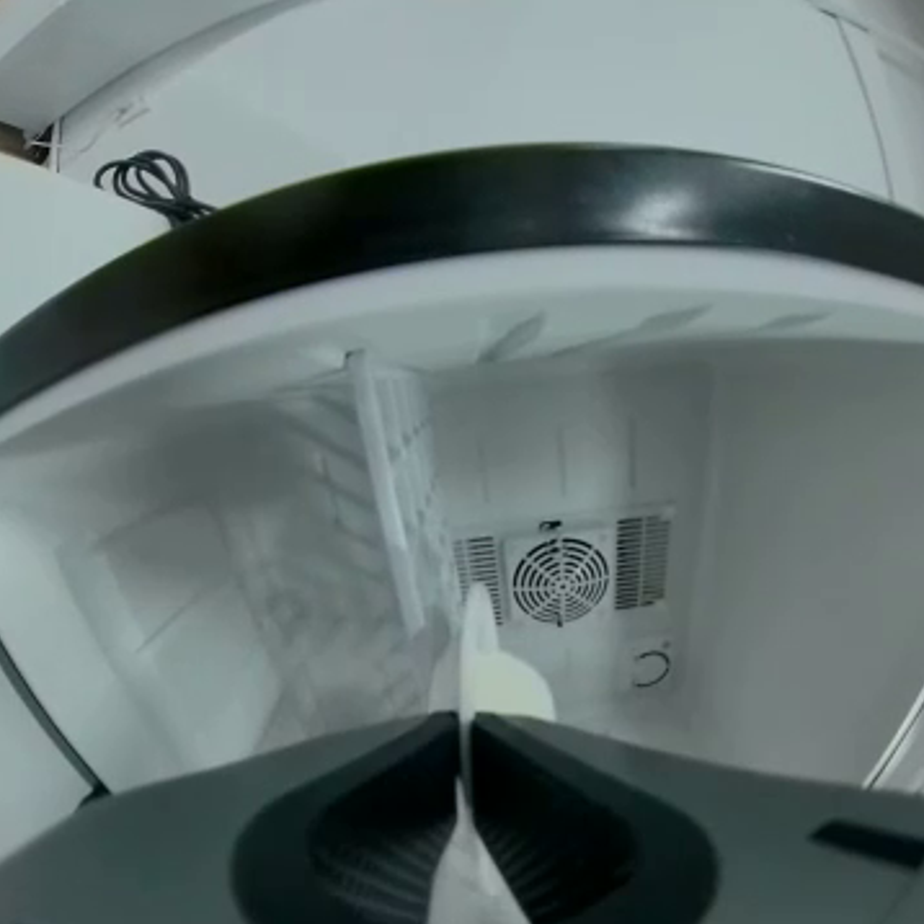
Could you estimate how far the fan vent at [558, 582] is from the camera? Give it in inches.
12.0 in
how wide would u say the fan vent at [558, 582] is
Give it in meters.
0.077 m
